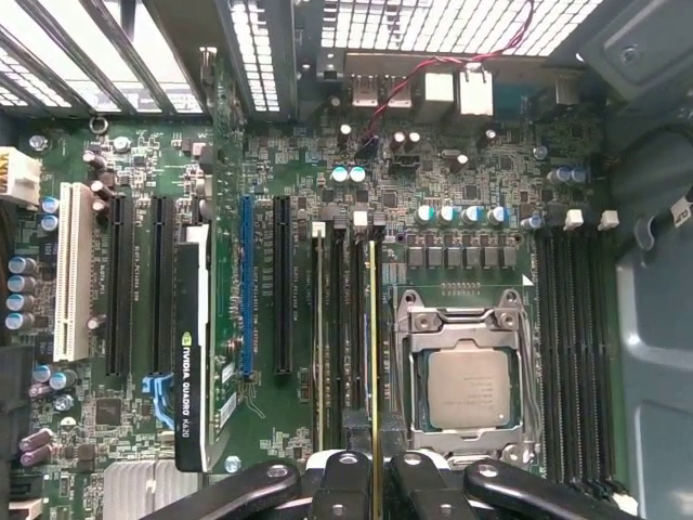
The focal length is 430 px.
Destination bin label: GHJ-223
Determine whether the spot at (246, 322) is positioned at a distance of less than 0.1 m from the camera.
No.
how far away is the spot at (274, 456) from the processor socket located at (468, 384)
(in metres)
0.106
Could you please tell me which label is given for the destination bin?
The label is GHJ-223.
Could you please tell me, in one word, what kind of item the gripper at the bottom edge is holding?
Module
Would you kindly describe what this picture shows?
The picture looks down into an open computer case, with a green motherboard, expansion slots, a graphics card and a processor visible, and a black gripper reaching in from the bottom edge.
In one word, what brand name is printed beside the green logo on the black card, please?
NVIDIA
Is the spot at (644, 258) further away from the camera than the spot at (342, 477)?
Yes.
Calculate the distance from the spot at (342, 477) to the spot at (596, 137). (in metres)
0.241
